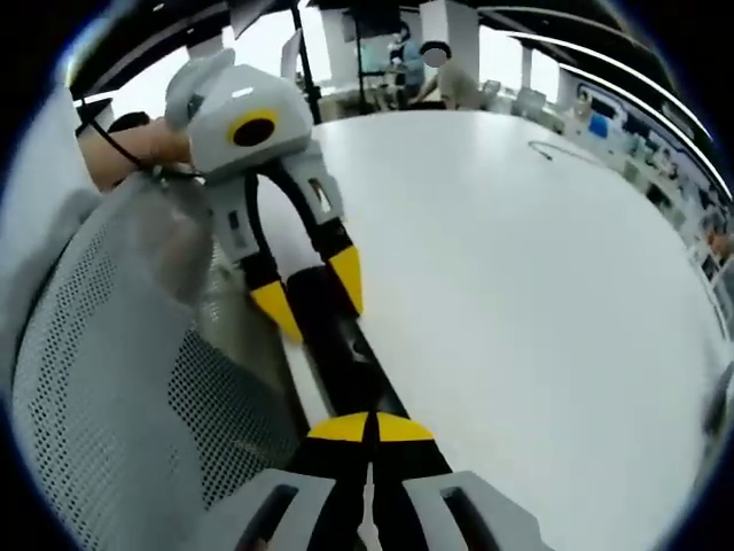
Query: Tell me which of the point at x=489, y=292 and the point at x=517, y=163 is more distant from the lens. Answer in a sentence.
Result: The point at x=517, y=163 is further away.
Query: I'd like the distance from the camera to the point at x=445, y=139. A rough figure will do. Tell me briefly.
Result: Roughly 0.43 m from the viewpoint.
Query: how far between the point at x=344, y=432 and the point at x=445, y=139
A rough figure will do. Tell me briefly.
Result: About 0.54 m, straight-line.
Query: Relative to the point at x=349, y=417, how far back does the point at x=469, y=301 sit? A rough figure will do. Tell me briefly.
Result: 0.08 m.
